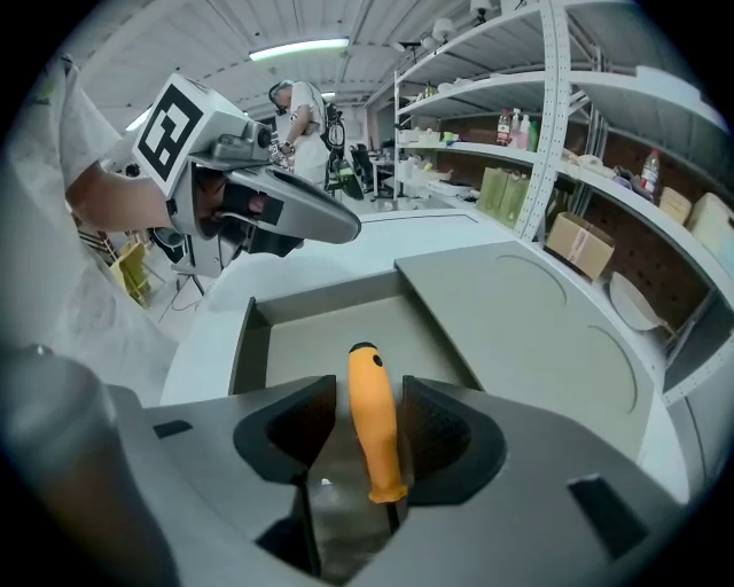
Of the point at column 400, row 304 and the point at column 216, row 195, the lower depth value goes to the point at column 216, row 195.
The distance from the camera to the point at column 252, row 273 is 0.241 metres.
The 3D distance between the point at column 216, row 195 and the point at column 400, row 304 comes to 0.187 metres.
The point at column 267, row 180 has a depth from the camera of 0.098 metres.
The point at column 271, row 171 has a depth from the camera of 0.118 metres.
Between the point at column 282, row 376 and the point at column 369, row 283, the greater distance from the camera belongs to the point at column 369, row 283.
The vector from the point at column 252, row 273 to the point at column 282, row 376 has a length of 0.191 metres.
